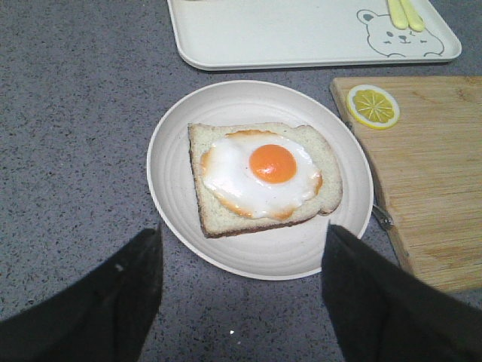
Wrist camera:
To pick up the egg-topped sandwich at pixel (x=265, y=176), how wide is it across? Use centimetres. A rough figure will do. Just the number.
13
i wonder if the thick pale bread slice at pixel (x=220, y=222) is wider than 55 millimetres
Yep
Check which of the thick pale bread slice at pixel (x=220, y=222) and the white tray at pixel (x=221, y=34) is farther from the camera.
white tray
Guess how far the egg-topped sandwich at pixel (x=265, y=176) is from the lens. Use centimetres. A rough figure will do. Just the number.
31
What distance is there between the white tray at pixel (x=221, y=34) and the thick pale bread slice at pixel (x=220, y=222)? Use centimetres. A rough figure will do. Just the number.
25
